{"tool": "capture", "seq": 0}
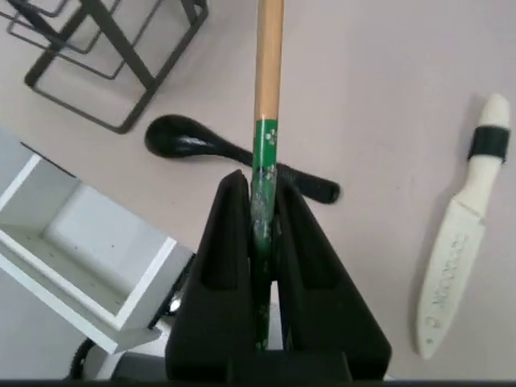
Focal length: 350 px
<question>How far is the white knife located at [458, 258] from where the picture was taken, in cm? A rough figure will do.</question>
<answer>25</answer>
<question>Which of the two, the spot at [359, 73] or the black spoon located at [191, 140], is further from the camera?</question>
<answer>spot at [359, 73]</answer>
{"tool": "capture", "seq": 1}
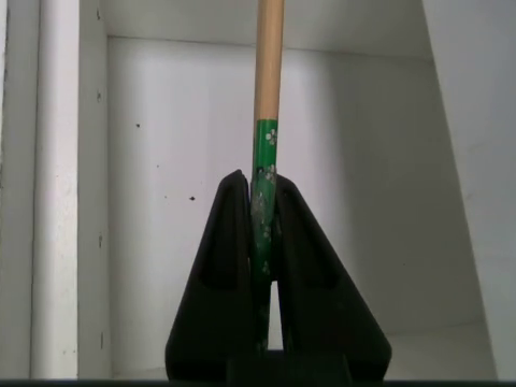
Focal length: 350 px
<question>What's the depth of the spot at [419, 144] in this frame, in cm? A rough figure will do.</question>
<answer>37</answer>
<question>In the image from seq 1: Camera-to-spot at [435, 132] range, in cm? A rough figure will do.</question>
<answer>37</answer>
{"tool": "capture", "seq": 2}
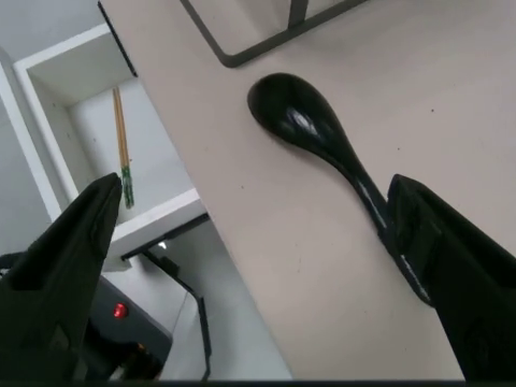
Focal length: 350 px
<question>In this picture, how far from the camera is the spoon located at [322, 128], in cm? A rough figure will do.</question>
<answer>19</answer>
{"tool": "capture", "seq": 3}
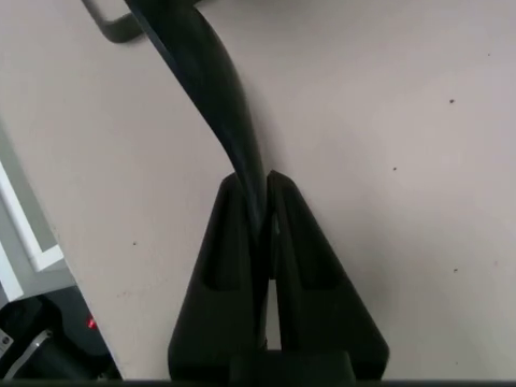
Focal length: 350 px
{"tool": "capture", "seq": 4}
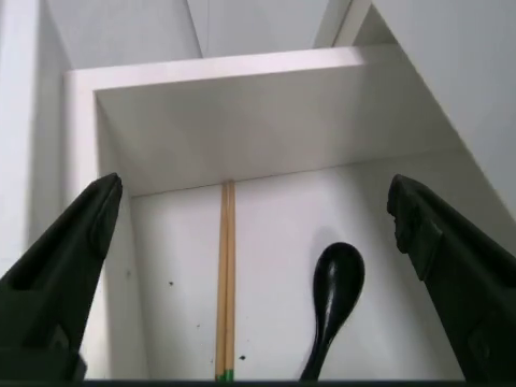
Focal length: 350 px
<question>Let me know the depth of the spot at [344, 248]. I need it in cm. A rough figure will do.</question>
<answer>29</answer>
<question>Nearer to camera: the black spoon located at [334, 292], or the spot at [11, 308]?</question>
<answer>spot at [11, 308]</answer>
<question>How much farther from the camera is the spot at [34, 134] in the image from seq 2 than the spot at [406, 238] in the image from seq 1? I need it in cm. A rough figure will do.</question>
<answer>12</answer>
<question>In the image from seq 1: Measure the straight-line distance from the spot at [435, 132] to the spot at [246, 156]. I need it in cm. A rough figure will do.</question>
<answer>20</answer>
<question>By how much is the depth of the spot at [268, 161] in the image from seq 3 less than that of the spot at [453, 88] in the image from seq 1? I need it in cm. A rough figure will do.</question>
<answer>4</answer>
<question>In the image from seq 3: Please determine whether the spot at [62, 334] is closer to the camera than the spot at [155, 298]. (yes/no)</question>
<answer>no</answer>
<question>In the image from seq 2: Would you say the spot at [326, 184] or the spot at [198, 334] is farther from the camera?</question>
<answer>spot at [198, 334]</answer>
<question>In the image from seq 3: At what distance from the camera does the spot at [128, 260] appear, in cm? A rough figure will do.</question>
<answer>12</answer>
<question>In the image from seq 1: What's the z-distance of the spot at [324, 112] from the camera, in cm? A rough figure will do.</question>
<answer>35</answer>
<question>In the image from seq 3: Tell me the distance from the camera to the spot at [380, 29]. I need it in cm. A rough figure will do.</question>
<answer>14</answer>
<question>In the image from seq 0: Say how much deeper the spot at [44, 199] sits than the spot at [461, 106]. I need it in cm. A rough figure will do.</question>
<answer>35</answer>
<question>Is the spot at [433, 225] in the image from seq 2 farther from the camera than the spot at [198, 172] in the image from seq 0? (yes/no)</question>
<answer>no</answer>
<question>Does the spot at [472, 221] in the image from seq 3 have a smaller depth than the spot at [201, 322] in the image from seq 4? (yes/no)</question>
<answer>yes</answer>
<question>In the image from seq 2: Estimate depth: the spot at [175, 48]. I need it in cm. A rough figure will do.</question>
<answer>22</answer>
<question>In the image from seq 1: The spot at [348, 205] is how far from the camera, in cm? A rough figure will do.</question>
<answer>34</answer>
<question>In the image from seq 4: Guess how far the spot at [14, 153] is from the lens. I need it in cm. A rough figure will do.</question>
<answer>13</answer>
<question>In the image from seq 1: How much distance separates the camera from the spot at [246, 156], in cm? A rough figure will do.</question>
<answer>32</answer>
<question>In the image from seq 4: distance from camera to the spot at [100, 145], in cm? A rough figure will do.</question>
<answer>19</answer>
